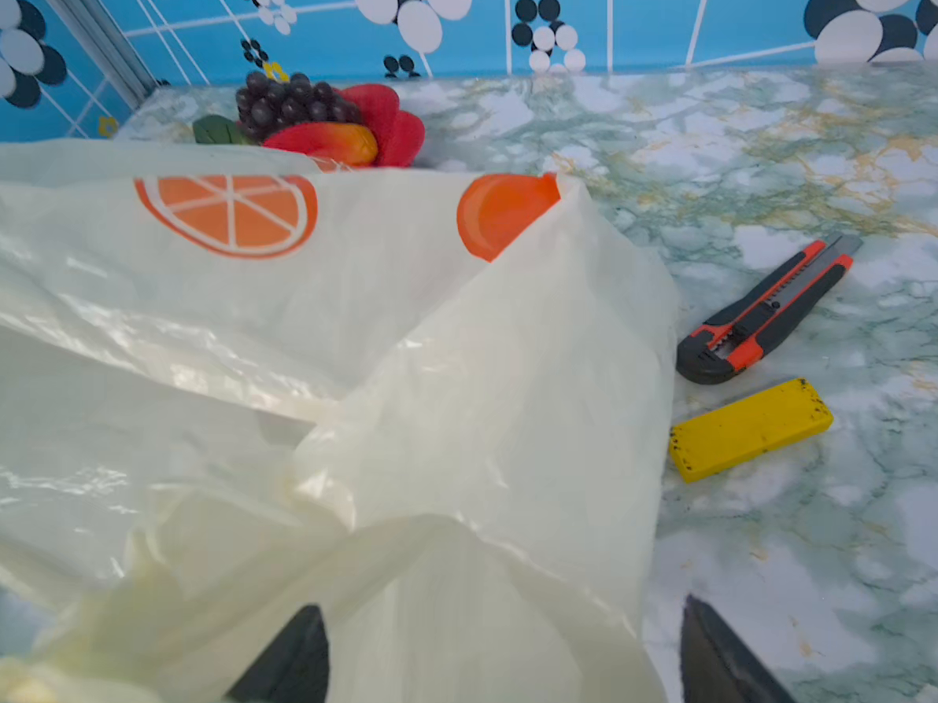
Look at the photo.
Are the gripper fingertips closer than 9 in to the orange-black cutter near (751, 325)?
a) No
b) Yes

a

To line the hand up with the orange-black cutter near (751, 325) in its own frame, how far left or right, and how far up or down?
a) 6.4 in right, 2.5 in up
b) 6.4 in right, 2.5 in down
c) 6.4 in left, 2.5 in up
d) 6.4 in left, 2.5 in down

b

